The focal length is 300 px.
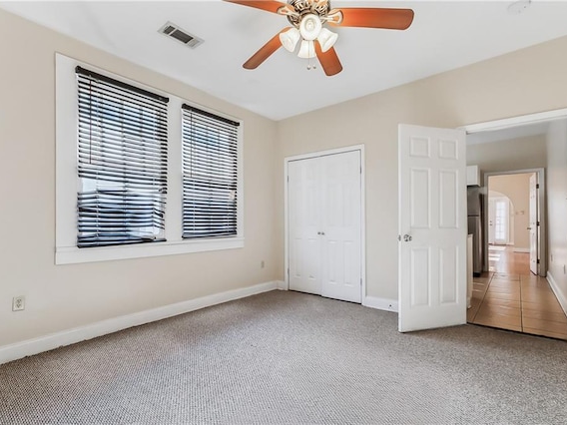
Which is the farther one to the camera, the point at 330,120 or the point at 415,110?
the point at 330,120

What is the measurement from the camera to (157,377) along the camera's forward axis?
2.11 meters

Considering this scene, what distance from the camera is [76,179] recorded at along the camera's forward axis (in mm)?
2700

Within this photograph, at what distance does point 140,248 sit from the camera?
125 inches

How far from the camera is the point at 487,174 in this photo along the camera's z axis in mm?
6532

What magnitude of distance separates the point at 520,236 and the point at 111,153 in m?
12.7

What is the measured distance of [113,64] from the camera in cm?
299

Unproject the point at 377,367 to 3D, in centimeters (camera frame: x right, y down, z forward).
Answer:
(72, 119, 230)

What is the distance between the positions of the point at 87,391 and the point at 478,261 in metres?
6.85

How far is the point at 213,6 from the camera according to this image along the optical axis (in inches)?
91.8

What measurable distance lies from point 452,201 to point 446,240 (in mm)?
437

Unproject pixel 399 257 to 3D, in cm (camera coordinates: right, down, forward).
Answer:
(120, 47, 312)

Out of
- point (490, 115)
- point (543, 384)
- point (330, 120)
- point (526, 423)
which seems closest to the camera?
point (526, 423)

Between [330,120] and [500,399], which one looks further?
[330,120]

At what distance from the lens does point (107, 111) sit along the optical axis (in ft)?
9.60

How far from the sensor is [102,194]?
2.86 meters

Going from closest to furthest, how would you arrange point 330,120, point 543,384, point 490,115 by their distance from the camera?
point 543,384, point 490,115, point 330,120

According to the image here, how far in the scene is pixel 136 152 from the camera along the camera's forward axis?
314 centimetres

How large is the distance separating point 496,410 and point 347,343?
1172 millimetres

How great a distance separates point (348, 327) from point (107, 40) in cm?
369

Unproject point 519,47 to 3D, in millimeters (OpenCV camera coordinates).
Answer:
(2299, -1612, 2974)

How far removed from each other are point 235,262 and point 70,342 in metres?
2.09

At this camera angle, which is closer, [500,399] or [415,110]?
[500,399]
